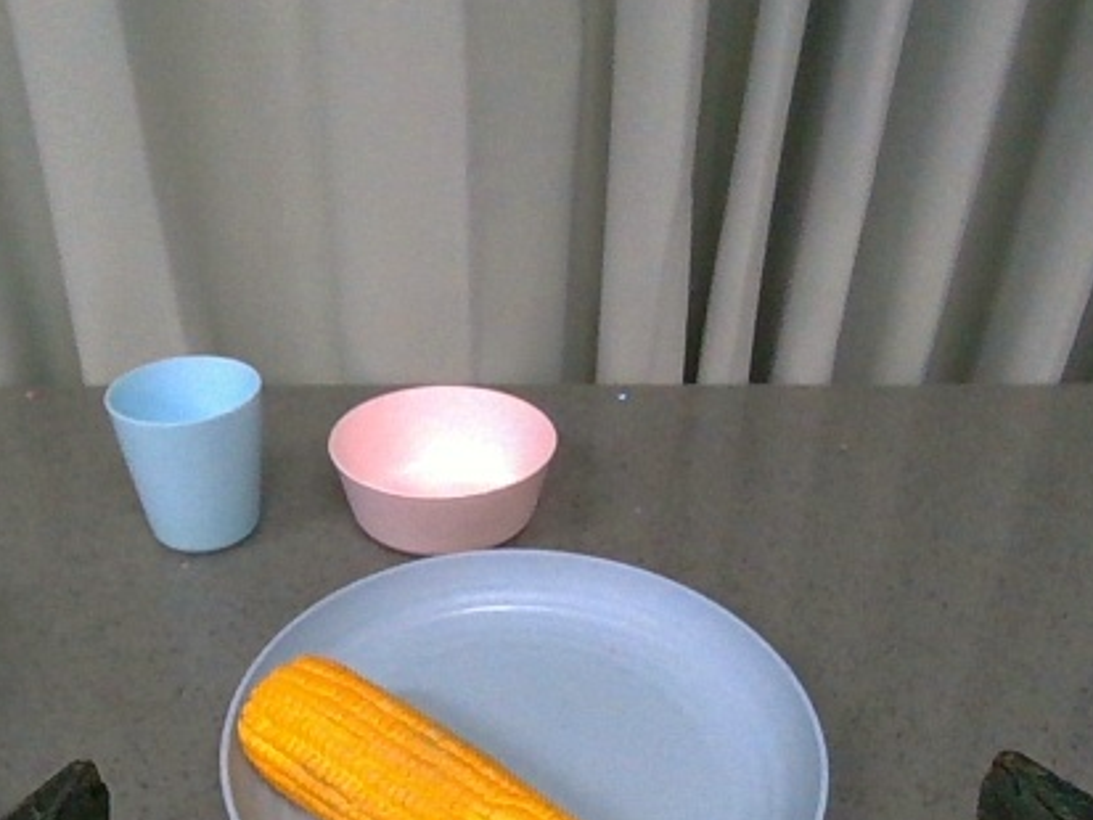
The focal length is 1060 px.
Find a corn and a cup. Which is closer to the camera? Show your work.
Corn: pixel (342, 747), depth ≈ 37.6 cm
Cup: pixel (191, 443), depth ≈ 51.3 cm
Depths: 37.6 < 51.3
Closer to the camera: corn
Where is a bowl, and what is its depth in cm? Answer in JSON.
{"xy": [443, 464], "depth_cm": 61.4}
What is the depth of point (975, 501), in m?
0.60
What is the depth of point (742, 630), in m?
0.45
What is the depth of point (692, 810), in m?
0.40
